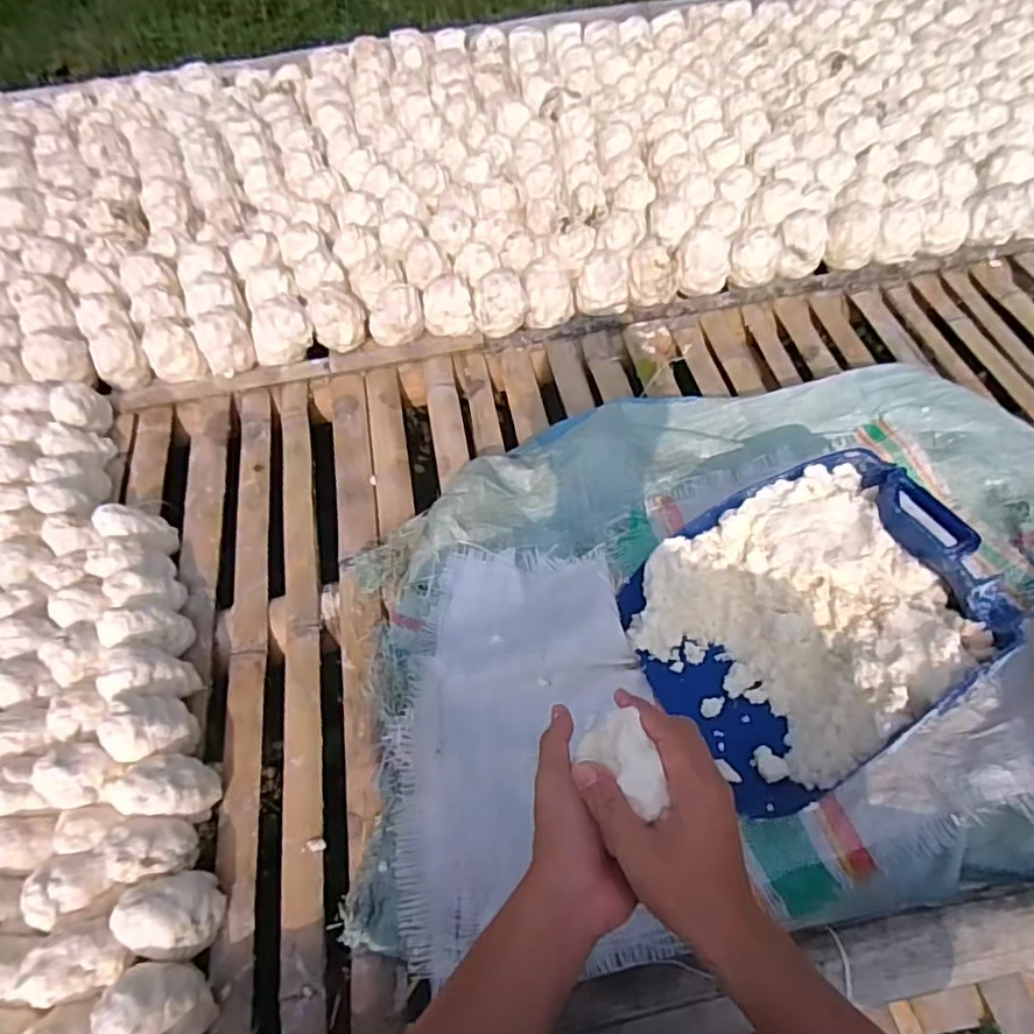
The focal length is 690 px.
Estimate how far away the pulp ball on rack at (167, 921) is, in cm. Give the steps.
Edges: (109, 915), (224, 915)
True span ≈ 10.2 cm
Span in pixels = 224 - 109 = 115 px
Depth = focal length · true span / span in pixels = 690 · 10.2 / 115 = 61.2 cm
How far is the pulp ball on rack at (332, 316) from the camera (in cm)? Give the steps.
Edges: (335, 286), (335, 353)
True span ≈ 10.6 cm
Span in pixels = 353 - 286 = 67 px
Depth = focal length · true span / span in pixels = 690 · 10.6 / 67 = 109.2 cm
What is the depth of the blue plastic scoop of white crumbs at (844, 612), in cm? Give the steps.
Edges: (672, 714), (949, 509)
True span ≈ 36.6 cm
Span in pixels = √((949 - 672)² + (714 - 509)²) = 345 px
Depth = focal length · true span / span in pixels = 690 · 36.6 / 345 = 73.2 cm
